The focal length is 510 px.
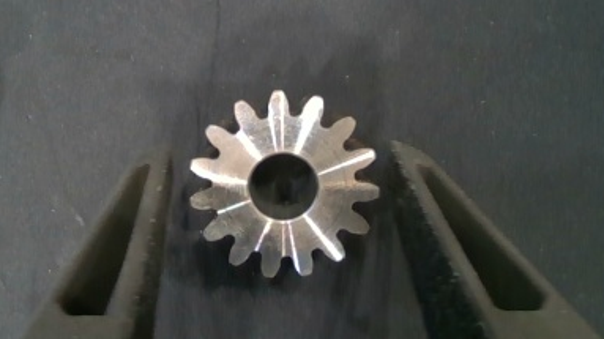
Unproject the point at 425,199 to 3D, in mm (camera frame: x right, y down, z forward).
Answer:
(23, 6, 103)

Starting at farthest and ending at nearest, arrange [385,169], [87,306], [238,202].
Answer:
[385,169]
[238,202]
[87,306]

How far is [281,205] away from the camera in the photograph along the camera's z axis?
125mm

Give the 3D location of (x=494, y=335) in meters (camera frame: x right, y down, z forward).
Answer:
(0.027, 0.024, 0.077)

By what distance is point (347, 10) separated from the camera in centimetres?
13.3

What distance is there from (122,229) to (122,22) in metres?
0.065

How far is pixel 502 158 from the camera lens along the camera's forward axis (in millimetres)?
140

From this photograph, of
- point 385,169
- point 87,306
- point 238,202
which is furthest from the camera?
point 385,169

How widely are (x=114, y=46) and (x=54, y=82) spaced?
19mm

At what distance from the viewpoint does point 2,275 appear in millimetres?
137

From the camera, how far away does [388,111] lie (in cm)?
13.7

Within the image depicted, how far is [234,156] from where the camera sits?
0.117 meters

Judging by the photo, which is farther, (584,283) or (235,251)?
(584,283)

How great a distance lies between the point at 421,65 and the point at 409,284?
0.058 m

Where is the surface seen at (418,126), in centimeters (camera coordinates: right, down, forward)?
(2.9, -1.1, 13.8)

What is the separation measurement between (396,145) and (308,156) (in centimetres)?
2.0

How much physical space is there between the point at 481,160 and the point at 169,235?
0.280 ft

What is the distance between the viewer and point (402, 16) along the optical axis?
0.134 m

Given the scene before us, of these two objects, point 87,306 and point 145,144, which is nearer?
point 87,306

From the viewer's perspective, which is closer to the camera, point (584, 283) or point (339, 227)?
point (339, 227)

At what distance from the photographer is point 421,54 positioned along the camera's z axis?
0.445 feet

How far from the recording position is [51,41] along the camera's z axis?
0.130m

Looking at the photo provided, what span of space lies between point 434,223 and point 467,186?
0.157 feet
